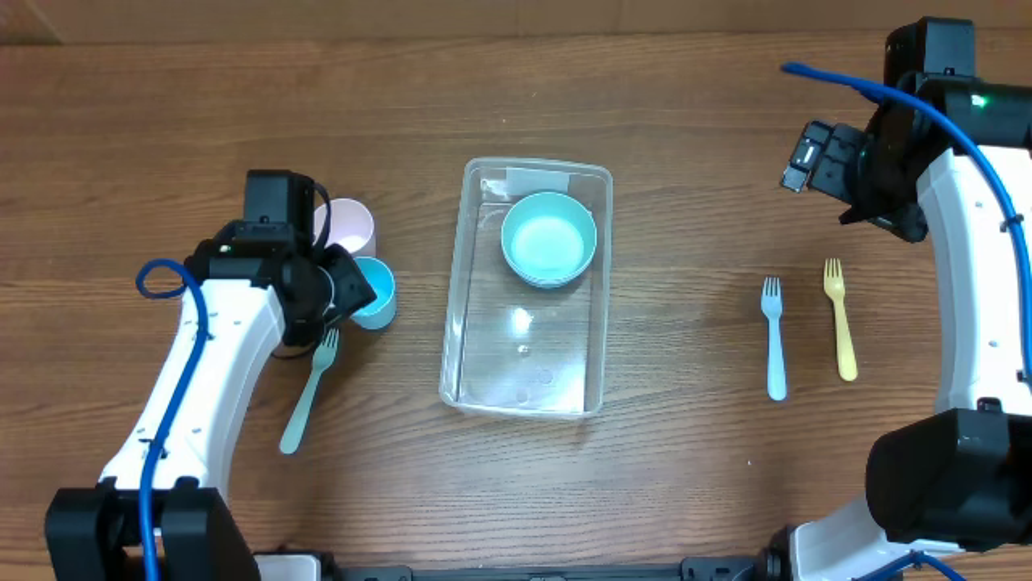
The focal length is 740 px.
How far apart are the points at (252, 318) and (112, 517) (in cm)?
15.3
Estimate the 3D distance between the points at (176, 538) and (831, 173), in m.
0.60
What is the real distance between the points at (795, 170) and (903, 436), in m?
0.31
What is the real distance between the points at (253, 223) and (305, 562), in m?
0.30
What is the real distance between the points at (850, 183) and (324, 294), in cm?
49.5
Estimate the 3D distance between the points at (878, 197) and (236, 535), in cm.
57.1
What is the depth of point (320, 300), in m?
0.69
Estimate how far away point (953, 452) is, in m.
0.42
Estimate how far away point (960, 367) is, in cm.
45.4
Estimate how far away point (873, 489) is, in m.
0.51
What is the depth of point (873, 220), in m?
0.69
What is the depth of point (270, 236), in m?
0.63
